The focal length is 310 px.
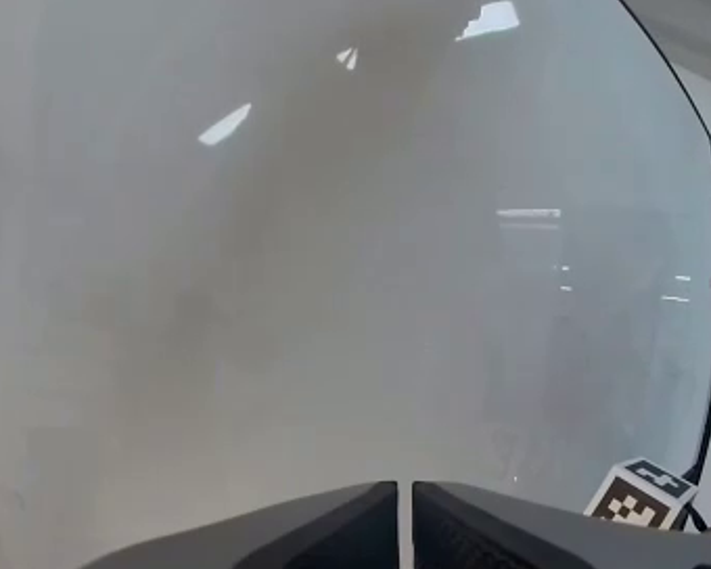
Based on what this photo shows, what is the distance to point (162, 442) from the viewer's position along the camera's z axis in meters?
0.133

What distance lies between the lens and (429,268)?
0.603 ft

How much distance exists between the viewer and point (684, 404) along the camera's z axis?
0.349 m

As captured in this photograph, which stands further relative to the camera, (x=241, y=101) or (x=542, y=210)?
(x=542, y=210)

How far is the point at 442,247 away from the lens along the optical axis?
0.187m

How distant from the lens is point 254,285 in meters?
0.153

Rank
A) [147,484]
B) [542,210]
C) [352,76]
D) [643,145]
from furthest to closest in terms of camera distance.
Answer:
[643,145], [542,210], [352,76], [147,484]

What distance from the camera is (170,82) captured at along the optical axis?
14.3 centimetres

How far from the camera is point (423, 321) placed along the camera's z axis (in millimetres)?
181

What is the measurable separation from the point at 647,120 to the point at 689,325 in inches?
13.70

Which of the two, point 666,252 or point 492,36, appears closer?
point 492,36

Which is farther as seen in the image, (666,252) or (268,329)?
(666,252)

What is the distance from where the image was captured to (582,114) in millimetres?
250

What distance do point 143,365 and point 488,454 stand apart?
0.221 m

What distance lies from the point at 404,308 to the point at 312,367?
6.1 centimetres

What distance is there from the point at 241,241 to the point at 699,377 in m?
0.781

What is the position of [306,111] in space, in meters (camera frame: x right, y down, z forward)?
(-0.028, -0.093, 0.165)

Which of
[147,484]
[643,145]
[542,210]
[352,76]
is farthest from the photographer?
[643,145]

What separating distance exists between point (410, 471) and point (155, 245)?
0.614 ft

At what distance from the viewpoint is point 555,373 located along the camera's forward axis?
8.64 inches

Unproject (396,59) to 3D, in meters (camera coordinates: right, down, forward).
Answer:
(0.021, -0.146, 0.184)

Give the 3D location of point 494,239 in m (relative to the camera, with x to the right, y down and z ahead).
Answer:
(0.094, -0.033, 0.202)

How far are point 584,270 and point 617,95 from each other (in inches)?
10.26
